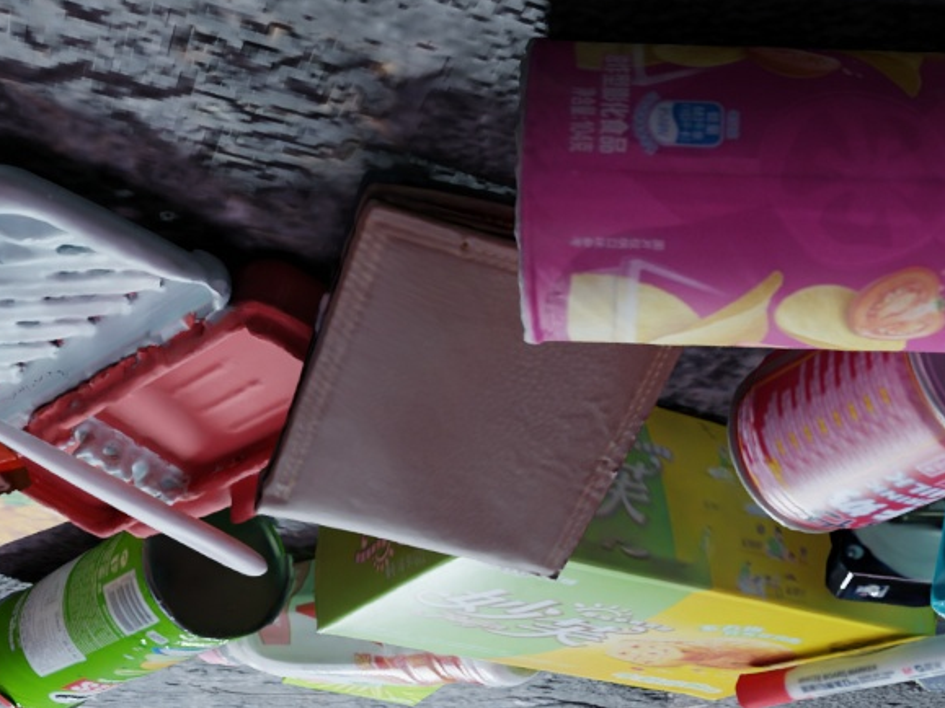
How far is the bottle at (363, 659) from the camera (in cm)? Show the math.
Edge pixels: (213, 661), (532, 676)
True size ≈ 15.8 cm
Size in the image = √((532 − 213)² + (676 − 661)²) = 319 px
Focal length ≈ 1500 px
Depth = focal length × true size / size in the image = 1500 × 15.8 / 319 = 74.3 cm
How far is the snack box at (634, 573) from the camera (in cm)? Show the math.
Edge pixels: (328, 530), (932, 631)
True size ≈ 25.1 cm
Size in the image = √((932 − 328)² + (631 − 530)²) = 612 px
Depth = focal length × true size / size in the image = 1500 × 25.1 / 612 = 61.5 cm
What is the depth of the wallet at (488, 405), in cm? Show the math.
Edge pixels: (510, 205), (393, 541)
True size ≈ 10.5 cm
Size in the image = √((510 − 393)² + (541 − 205)²) = 356 px
Depth = focal length × true size / size in the image = 1500 × 10.5 / 356 = 44.2 cm
